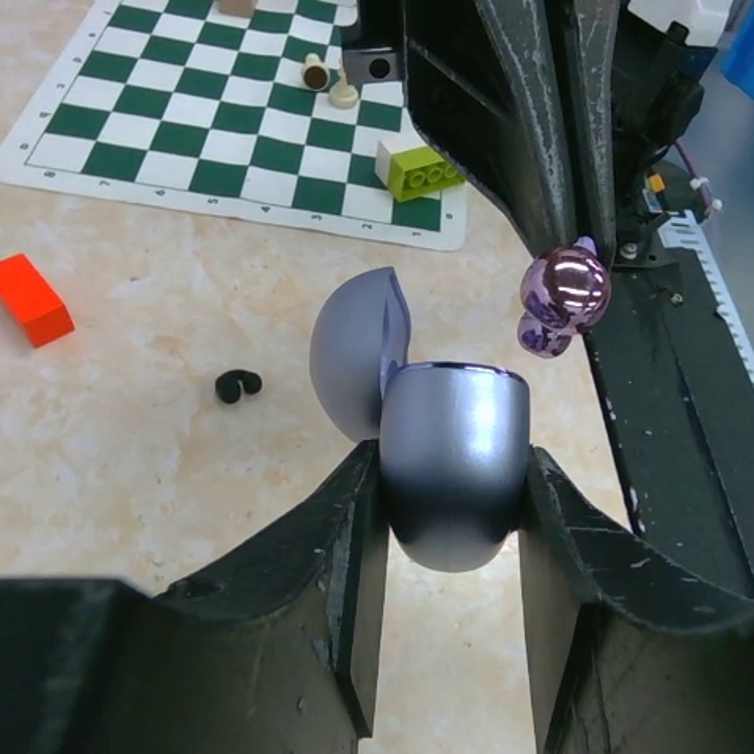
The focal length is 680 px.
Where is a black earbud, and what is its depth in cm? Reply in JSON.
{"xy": [237, 380], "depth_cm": 40.4}
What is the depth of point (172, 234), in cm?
46.4
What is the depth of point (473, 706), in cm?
33.5
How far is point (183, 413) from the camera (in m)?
0.39
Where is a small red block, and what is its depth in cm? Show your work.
Position in the image: (16, 281)
Opposite edges: (0, 261), (57, 336)
Apparent span = √((57 - 0)² + (336 - 261)²) = 94 px
Physical span ≈ 5.5 cm
Distance from the camera = focal length × physical span / apparent span = 680 × 5.5 / 94 = 39.8 cm
